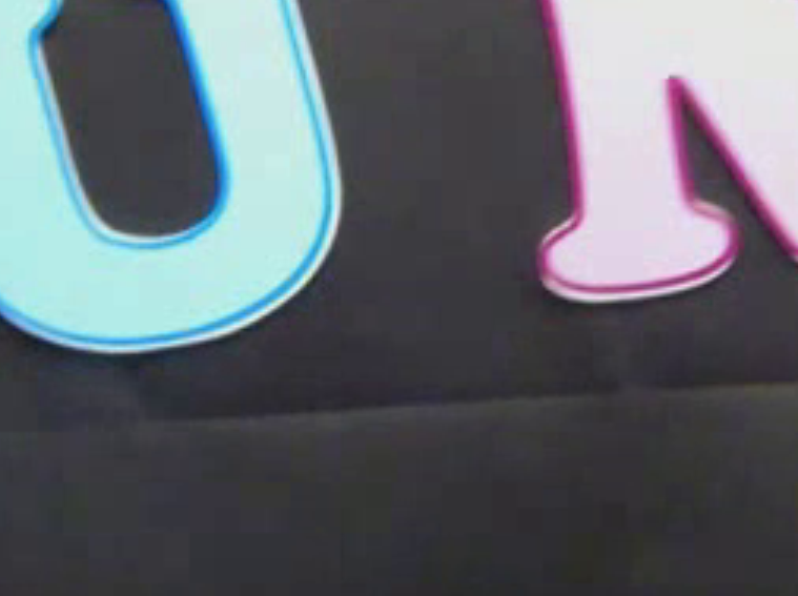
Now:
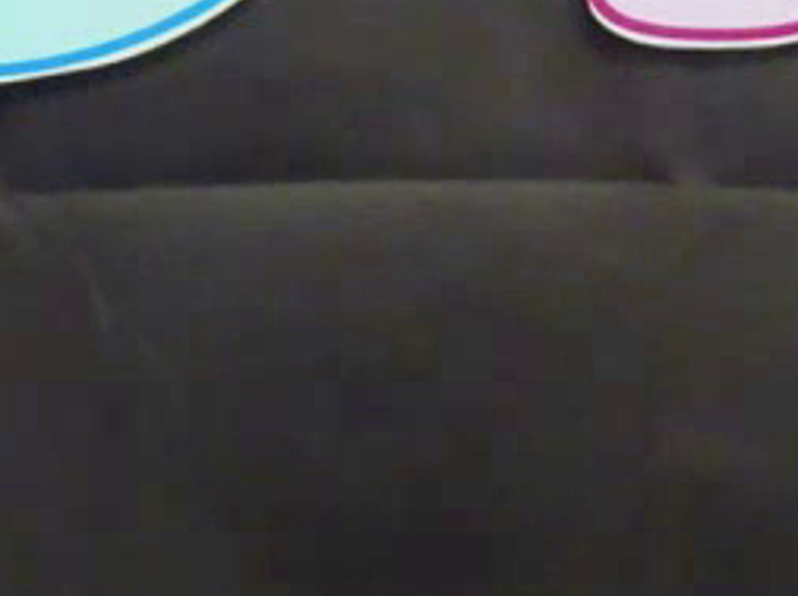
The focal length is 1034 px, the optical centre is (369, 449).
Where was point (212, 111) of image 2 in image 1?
[286, 360]
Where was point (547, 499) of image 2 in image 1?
out of view
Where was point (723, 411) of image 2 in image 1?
[678, 546]
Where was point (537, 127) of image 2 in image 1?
[516, 361]
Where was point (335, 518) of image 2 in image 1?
out of view
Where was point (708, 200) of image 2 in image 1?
[646, 403]
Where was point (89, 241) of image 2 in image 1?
[217, 454]
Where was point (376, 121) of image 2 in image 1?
[405, 366]
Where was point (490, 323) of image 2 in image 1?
[501, 498]
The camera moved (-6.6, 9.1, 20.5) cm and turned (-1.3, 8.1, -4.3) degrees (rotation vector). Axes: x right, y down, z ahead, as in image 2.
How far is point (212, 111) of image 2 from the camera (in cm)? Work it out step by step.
In image 1: (286, 360)
Lens distortion: too large to triangulate
Depth ≈ 43.8 cm
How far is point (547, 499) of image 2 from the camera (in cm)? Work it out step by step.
In image 1: out of view, so can't triangulate
Depth ≈ 50.7 cm
